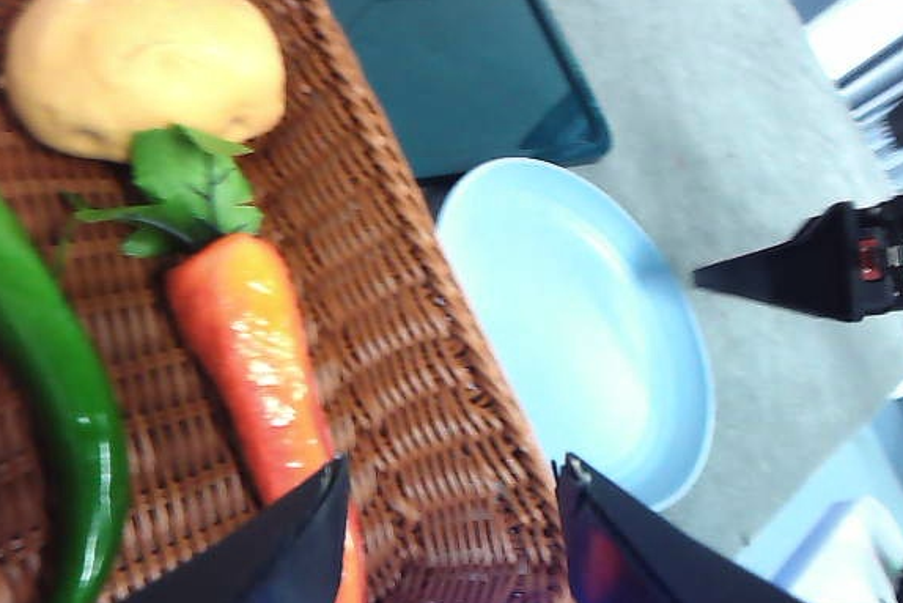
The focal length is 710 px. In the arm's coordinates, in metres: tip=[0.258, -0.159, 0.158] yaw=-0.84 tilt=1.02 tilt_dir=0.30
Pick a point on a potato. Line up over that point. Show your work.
Potato: at (142, 52)
Where the gripper would land: (214, 601)
Gap right in the picture ≈ -0.068 m
Gap up in the picture ≈ 0.151 m
Picture right, in the arm's axes = (cos(yaw), sin(yaw)) = (cos(-0.84), sin(-0.84)) = (0.667, -0.745)
Picture up, in the arm's axes = (-sin(yaw), cos(yaw)) = (0.745, 0.667)
Move = gap right × picture right + gap up × picture up = -0.068 × (0.667, -0.745) + 0.151 × (0.745, 0.667) = (0.067, 0.151) m
Target = tip + move = (0.258, -0.159) + (0.067, 0.151) = (0.325, -0.008) m
Distance to move = √(0.067² + 0.151²) = 0.165 m
Already lined up (within 0.02 m)? 0.165 ≥ 0.02, so no
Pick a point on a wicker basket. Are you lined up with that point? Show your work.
Wicker basket: at (412, 413)
Where the gripper would land: (214, 601)
Gap right in the picture ≈ 0.057 m
Gap up in the picture ≈ 0.070 m
Picture right, in the arm's axes = (cos(yaw), sin(yaw)) = (cos(-0.84), sin(-0.84)) = (0.667, -0.745)
Picture up, in the arm's axes = (-sin(yaw), cos(yaw)) = (0.745, 0.667)
Move = gap right × picture right + gap up × picture up = 0.057 × (0.667, -0.745) + 0.070 × (0.745, 0.667) = (0.090, 0.004) m
Target = tip + move = (0.258, -0.159) + (0.090, 0.004) = (0.348, -0.155) m
Distance to move = √(0.090² + 0.004²) = 0.090 m
Lined up (within 0.02 m)? 0.090 ≥ 0.02, so no
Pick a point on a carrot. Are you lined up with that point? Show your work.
Carrot: at (263, 391)
Where the gripper would land: (214, 601)
Gap right in the picture ≈ -0.005 m, after correcting for the viewing angle (in raw pixels, the point is right of the landing spot)
Gap up in the picture ≈ 0.059 m
Picture right, in the arm's axes = (cos(yaw), sin(yaw)) = (cos(-0.84), sin(-0.84)) = (0.667, -0.745)
Picture up, in the arm's axes = (-sin(yaw), cos(yaw)) = (0.745, 0.667)
Move = gap right × picture right + gap up × picture up = -0.005 × (0.667, -0.745) + 0.059 × (0.745, 0.667) = (0.041, 0.043) m
Target = tip + move = (0.258, -0.159) + (0.041, 0.043) = (0.299, -0.116) m
Distance to move = √(0.041² + 0.043²) = 0.059 m
Lined up (within 0.02 m)? 0.059 ≥ 0.02, so no
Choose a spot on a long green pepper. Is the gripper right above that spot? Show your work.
Long green pepper: at (33, 366)
Where the gripper would land: (214, 601)
Gap right in the picture ≈ -0.070 m
Gap up in the picture ≈ 0.052 m
Picture right, in the arm's axes = (cos(yaw), sin(yaw)) = (cos(-0.84), sin(-0.84)) = (0.667, -0.745)
Picture up, in the arm's axes = (-sin(yaw), cos(yaw)) = (0.745, 0.667)
Move = gap right × picture right + gap up × picture up = -0.070 × (0.667, -0.745) + 0.052 × (0.745, 0.667) = (-0.008, 0.087) m
Target = tip + move = (0.258, -0.159) + (-0.008, 0.087) = (0.250, -0.072) m
Distance to move = √((-0.008)² + 0.087²) = 0.087 m
Lined up (within 0.02 m)? 0.087 ≥ 0.02, so no
